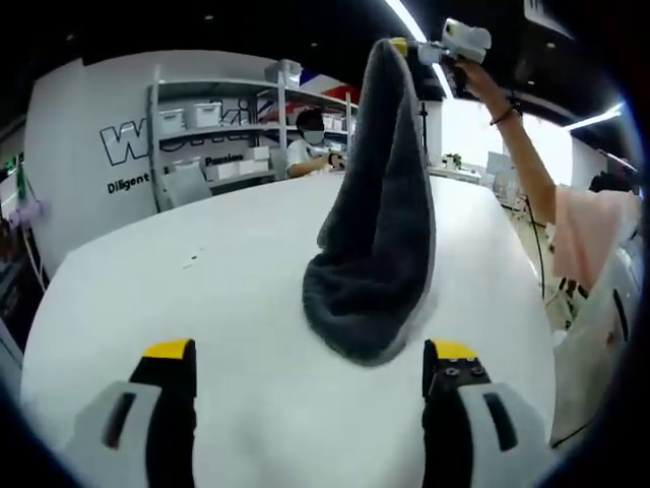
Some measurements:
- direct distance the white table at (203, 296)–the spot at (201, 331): 0.074 m.
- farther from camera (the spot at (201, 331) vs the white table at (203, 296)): The white table at (203, 296).
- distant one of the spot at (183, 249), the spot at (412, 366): The spot at (183, 249).
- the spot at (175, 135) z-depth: 1.399 m.
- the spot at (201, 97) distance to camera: 1.747 m.
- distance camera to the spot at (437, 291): 0.266 m.
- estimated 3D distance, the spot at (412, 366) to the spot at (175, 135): 2.163 m.
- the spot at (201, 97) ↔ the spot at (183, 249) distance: 2.427 m.
